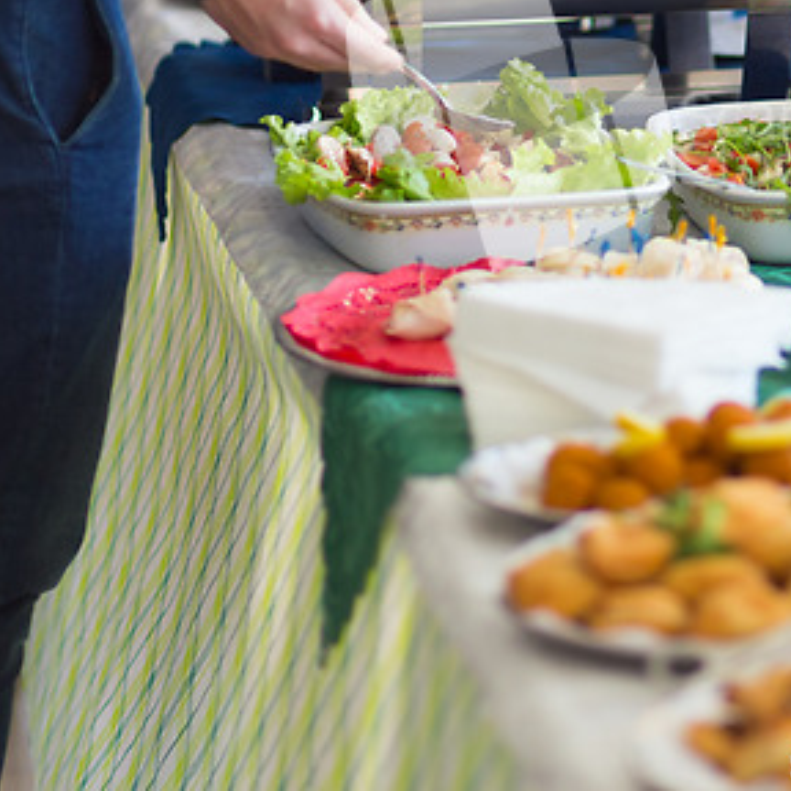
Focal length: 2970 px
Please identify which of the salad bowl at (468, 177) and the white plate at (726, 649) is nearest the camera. I'd say the white plate.
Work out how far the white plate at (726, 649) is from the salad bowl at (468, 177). Looks like 29.1 inches.
